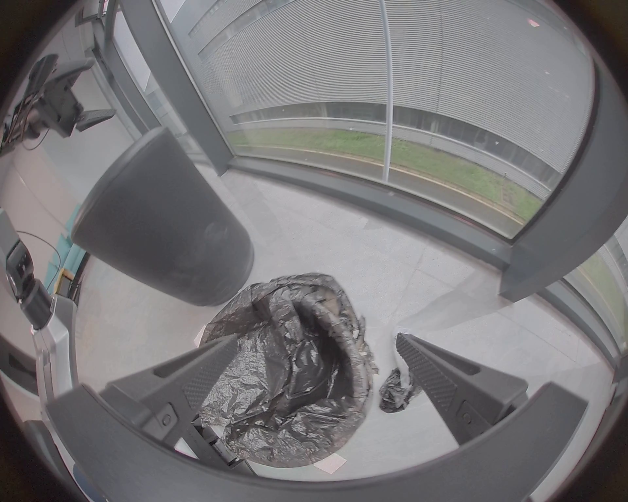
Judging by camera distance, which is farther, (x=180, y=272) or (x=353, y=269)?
(x=353, y=269)

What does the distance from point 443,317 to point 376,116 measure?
548 millimetres

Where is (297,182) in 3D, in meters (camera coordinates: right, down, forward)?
(-0.069, -0.298, 0.696)

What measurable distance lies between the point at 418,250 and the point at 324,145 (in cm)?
47.8

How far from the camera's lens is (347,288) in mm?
435

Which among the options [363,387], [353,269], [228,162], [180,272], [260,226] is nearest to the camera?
[363,387]

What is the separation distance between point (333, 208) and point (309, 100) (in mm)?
382

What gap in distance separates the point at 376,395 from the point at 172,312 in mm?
739

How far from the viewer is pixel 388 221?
0.511 metres

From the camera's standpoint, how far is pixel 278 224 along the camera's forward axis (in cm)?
62.2

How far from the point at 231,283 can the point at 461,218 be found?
70.8 cm

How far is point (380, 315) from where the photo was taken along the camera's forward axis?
15.19 inches

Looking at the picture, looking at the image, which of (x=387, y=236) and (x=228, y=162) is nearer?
(x=387, y=236)

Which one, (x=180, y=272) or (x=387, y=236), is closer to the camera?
(x=180, y=272)

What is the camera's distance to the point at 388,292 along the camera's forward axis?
0.407m

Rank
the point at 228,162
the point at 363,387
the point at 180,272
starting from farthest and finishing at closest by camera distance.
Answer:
the point at 228,162 > the point at 180,272 > the point at 363,387

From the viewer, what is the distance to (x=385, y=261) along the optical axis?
0.448 metres

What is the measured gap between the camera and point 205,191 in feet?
1.110

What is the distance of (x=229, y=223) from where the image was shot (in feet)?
1.404

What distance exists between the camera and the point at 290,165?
742mm

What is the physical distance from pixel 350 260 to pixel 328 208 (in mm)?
226

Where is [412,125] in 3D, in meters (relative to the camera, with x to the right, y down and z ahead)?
(0.249, -0.317, 0.324)

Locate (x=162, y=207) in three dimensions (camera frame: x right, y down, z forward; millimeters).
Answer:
(-272, -80, 236)
